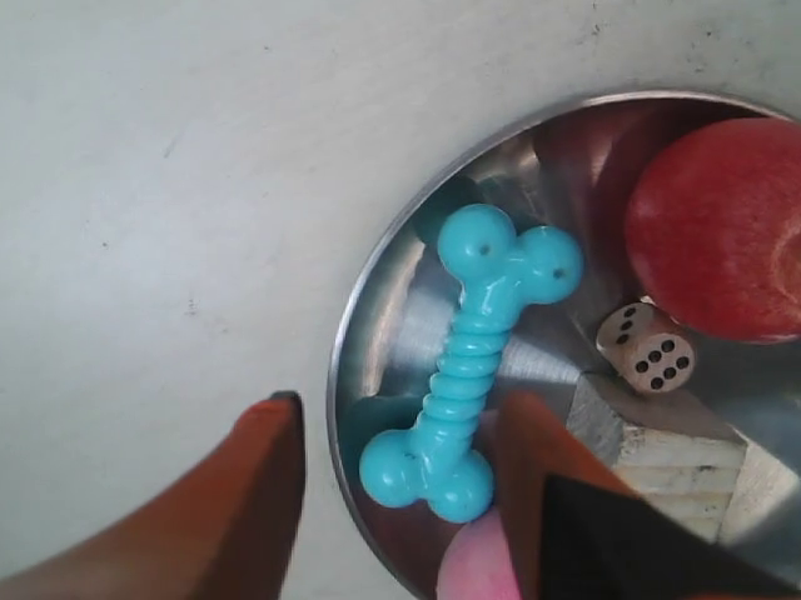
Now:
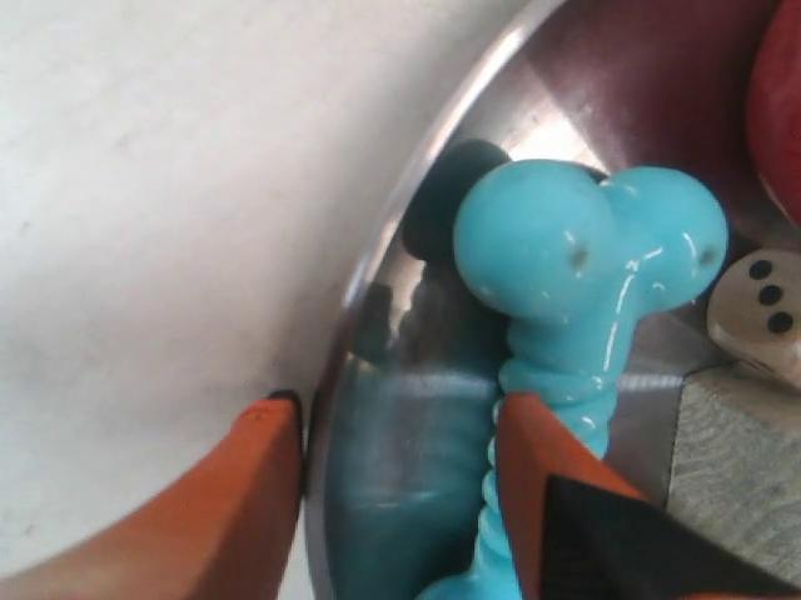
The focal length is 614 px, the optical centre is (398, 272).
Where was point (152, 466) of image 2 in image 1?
[281, 318]
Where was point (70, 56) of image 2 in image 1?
[299, 133]
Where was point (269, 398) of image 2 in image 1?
on the gripper
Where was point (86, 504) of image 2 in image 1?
[249, 326]
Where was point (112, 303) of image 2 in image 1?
[286, 236]
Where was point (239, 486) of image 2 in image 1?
on the gripper
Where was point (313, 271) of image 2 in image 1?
[375, 246]
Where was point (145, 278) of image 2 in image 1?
[302, 229]
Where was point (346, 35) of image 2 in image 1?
[412, 143]
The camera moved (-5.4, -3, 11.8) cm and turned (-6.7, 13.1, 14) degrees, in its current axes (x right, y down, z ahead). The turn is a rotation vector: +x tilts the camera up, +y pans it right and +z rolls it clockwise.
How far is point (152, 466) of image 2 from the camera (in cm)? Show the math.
Match in image 1: (281, 318)
Lens distortion: small
Without the rotation = (281, 318) rotated by (6.7, -13.1, -14) degrees = (135, 294)
Parallax in y = 294 - 466 = -172 px
Pixels from centre = 294 - 272 = 22 px
Depth = (focal length * move down - pixels from centre * move ahead) / parallax = (614 * (-3) - 22 * 11.8) / (-172) = (-1842 - 259.6) / (-172) = -2101.6 / (-172) = 12.2 cm
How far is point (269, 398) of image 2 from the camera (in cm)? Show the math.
Match in image 1: it moves with the camera, so can't triangulate
Depth ≈ 11.1 cm
